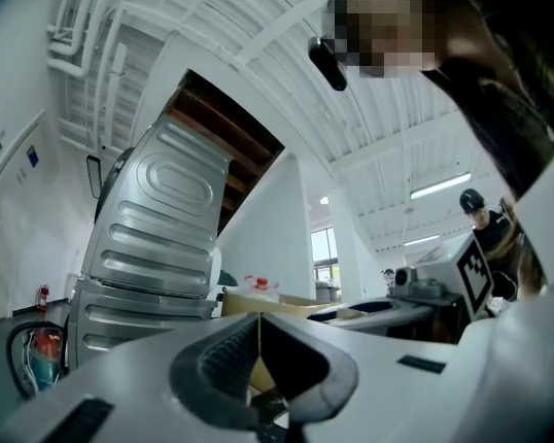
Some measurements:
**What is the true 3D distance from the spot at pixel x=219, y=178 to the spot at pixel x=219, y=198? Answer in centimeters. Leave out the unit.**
12.1

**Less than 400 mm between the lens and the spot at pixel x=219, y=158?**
No.

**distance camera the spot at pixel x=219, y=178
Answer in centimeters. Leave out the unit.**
79.2

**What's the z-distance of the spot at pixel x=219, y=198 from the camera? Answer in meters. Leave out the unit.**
0.754

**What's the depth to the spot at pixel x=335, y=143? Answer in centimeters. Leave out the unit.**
188.0

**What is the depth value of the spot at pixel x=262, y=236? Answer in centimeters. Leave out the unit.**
160.1

